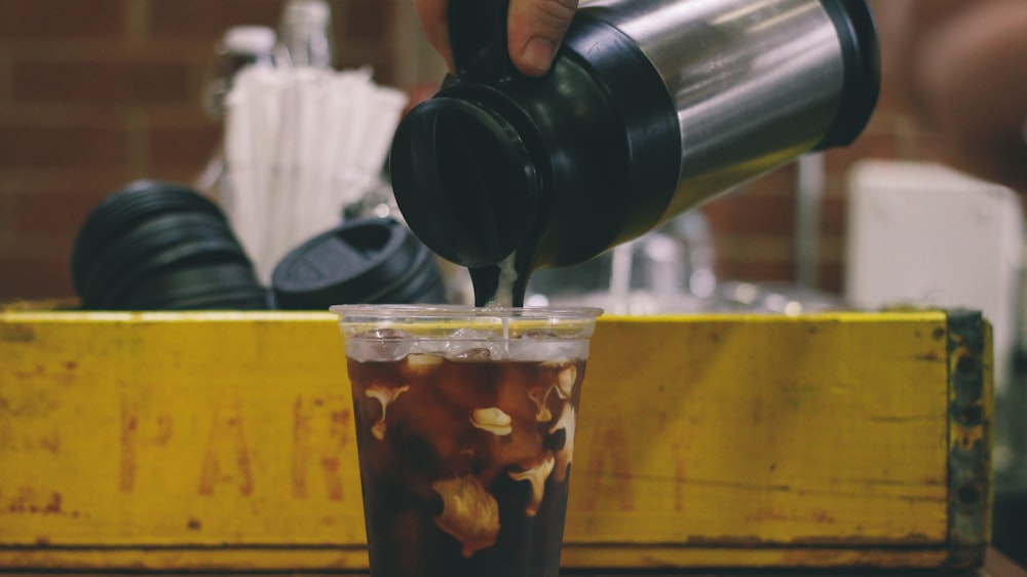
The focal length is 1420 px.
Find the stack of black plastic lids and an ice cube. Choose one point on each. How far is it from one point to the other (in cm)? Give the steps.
Stack of black plastic lids: at (162, 253), depth ≈ 73.6 cm
Ice cube: at (379, 345), depth ≈ 57.8 cm
Difference across the image ≈ 13.4 cm
Depth difference = 73.6 - 57.8 = 15.8 cm
Distance = √(difference across the image² + depth difference²) = √(13.4² + 15.8²) = 20.7 cm
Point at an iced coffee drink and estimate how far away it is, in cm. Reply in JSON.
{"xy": [464, 435], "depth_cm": 57.3}
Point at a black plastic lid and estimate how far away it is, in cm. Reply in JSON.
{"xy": [349, 266], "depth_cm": 72.9}
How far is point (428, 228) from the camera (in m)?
0.605
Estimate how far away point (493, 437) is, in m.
0.573
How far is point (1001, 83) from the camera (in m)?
0.886
